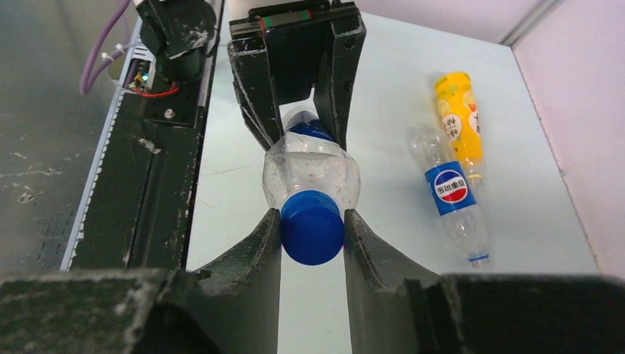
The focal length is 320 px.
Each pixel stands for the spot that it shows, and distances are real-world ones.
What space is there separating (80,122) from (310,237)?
451mm

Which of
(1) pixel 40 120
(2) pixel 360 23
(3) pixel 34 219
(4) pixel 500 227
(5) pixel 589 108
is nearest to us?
(2) pixel 360 23

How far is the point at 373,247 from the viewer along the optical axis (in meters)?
0.097

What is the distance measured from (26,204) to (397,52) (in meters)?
0.673

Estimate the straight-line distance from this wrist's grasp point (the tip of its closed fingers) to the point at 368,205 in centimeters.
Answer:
36.3

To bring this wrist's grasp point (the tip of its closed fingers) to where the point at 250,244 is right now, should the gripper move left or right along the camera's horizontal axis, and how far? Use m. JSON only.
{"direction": "left", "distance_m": 0.020}

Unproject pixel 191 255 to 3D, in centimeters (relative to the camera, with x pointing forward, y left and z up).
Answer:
(40.5, 15.8, -10.0)

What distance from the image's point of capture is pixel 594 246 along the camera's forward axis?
592 millimetres

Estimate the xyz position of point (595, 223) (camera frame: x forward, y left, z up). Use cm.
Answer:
(59.6, -53.2, -8.7)

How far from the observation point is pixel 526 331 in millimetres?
30

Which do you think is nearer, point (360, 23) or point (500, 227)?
point (360, 23)

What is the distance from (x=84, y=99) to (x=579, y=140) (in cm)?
88.9

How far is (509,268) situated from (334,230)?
51.4cm

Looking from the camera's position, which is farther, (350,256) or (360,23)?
(360,23)

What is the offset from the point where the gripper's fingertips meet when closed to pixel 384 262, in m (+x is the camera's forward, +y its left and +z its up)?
(-0.065, -0.019, -0.005)

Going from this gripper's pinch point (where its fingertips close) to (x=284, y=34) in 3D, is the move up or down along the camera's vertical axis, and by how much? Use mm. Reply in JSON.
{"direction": "up", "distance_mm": 102}

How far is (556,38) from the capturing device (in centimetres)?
70.3

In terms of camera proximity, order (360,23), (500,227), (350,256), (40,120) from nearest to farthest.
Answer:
(350,256), (360,23), (40,120), (500,227)

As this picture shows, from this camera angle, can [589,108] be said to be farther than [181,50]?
Yes

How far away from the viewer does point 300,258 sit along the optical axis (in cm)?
13.8

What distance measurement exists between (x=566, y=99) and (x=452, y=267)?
48.0cm

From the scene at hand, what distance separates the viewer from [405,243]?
491 millimetres

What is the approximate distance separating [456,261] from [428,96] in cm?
33.1

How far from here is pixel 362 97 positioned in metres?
0.596

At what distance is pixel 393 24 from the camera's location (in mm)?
714

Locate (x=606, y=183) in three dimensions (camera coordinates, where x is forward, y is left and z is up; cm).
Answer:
(58.5, -54.4, -1.1)

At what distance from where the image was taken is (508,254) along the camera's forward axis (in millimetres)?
532
